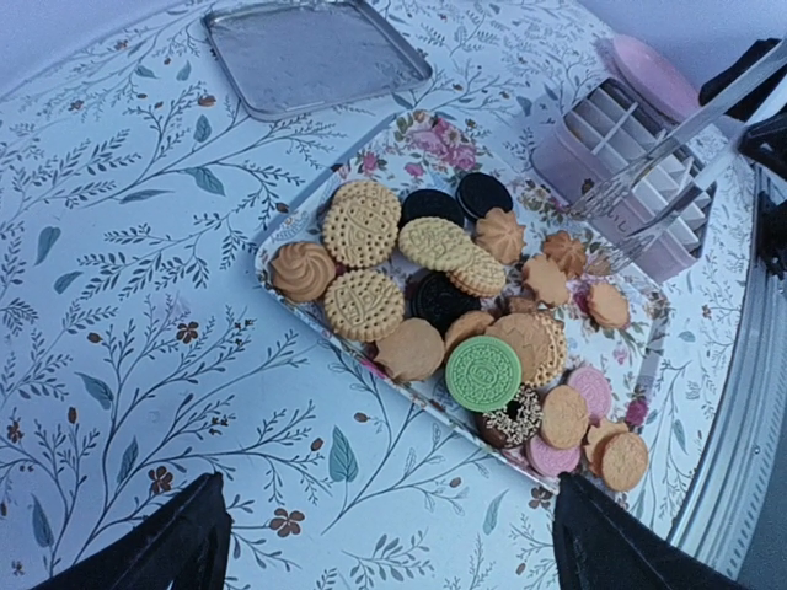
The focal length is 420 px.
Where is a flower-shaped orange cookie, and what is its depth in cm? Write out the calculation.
Pixel: (542, 275)
Edges: (529, 259), (565, 303)
Size in pixels = sqrt((565 - 529)^2 + (303 - 259)^2) = 57 px
Actual size ≈ 4.2 cm
Distance from the camera = focal length * actual size / size in pixels = 420 * 4.2 / 57 = 30.9 cm
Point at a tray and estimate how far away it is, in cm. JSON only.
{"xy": [419, 153], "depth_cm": 33.2}
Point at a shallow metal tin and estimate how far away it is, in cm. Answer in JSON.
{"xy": [296, 58], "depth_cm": 35.0}
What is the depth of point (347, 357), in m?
0.25
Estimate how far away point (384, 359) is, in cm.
23.9
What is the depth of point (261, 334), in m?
0.25
